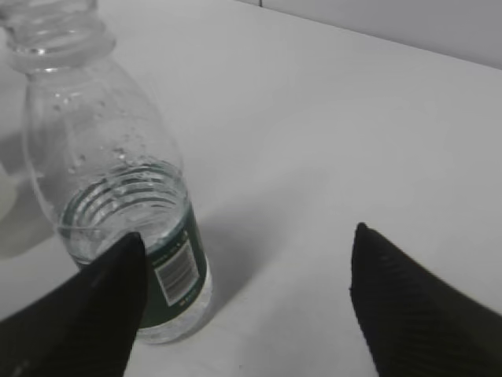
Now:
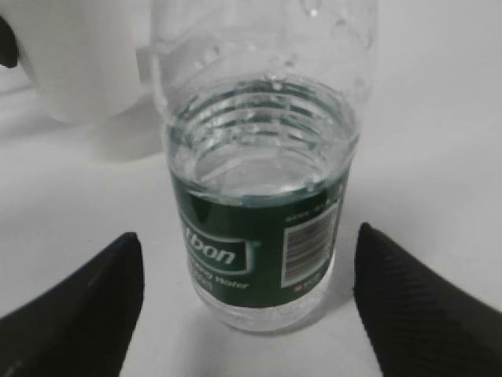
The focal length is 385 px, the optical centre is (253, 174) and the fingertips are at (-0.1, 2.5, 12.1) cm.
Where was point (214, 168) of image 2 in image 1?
[103, 238]
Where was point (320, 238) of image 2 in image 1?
[185, 266]
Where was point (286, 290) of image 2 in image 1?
[173, 306]
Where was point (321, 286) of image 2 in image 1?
[205, 294]
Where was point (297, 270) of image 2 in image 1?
[176, 292]
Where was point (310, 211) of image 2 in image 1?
[167, 254]
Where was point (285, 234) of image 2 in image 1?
[156, 272]
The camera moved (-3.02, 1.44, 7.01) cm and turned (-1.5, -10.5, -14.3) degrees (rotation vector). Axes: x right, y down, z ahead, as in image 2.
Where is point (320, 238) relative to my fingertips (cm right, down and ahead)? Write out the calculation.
Same point in image 1: (185, 266)
Lens distortion: small
Corrected for the turn = (185, 266) rotated by (1.5, 10.5, 14.3) degrees = (237, 243)
Shift in x = 237 - 320 = -83 px
Pixels from centre = 237 - 253 = -16 px
Depth = (focal length * move right - pixels from centre * move ahead) / shift = (385 * (-3.02) - (-16) * 7.01) / (-83) = (-1162.7 - (-112.16)) / (-83) = -1050.54 / (-83) = 12.7 cm
Right of the camera = (x - centre x) * depth / focal length = (320 - 253) * 12.7 / 385 = 2.2 cm
Down from the camera = (y - centre y) * depth / focal length = (238 - 174) * 12.7 / 385 = 2.1 cm
Offset = (right, down, depth) - fingertips = (2.2, 2.1, 12.7) - (-0.1, 2.5, 12.1) = (2.3, -0.4, 0.6) cm
Between the fingers? maybe
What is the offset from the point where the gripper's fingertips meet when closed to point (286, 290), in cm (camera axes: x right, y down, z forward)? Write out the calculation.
Same point in image 1: (173, 306)
Lens distortion: small
Corrected for the turn = (173, 306) rotated by (1.5, 10.5, 14.3) degrees = (217, 277)
Shift in x = 217 - 286 = -69 px
Pixels from centre = 217 - 253 = -36 px
Depth = (focal length * move right - pixels from centre * move ahead) / shift = (385 * (-3.02) - (-36) * 7.01) / (-69) = (-1162.7 - (-252.36)) / (-69) = -910.34 / (-69) = 13.2 cm
Right of the camera = (x - centre x) * depth / focal length = (286 - 253) * 13.2 / 385 = 1.1 cm
Down from the camera = (y - centre y) * depth / focal length = (290 - 174) * 13.2 / 385 = 4.0 cm
Offset = (right, down, depth) - fingertips = (1.1, 4.0, 13.2) - (-0.1, 2.5, 12.1) = (1.2, 1.5, 1.1) cm
Between the fingers? maybe
